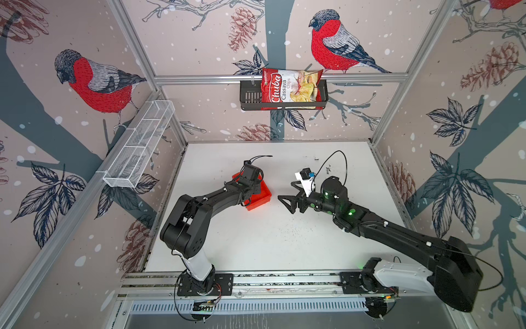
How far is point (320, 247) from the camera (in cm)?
84.1
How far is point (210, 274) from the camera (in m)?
0.660
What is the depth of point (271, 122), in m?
1.185
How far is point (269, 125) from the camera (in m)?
1.200
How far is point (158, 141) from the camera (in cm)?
81.1
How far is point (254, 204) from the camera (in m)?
0.904
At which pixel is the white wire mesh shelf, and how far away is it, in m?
(143, 136), 0.827 m
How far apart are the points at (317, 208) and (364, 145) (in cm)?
76.0
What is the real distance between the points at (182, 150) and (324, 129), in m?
0.897
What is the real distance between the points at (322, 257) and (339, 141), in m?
0.722
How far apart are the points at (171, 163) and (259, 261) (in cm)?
73.4
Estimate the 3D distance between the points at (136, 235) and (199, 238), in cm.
54.7
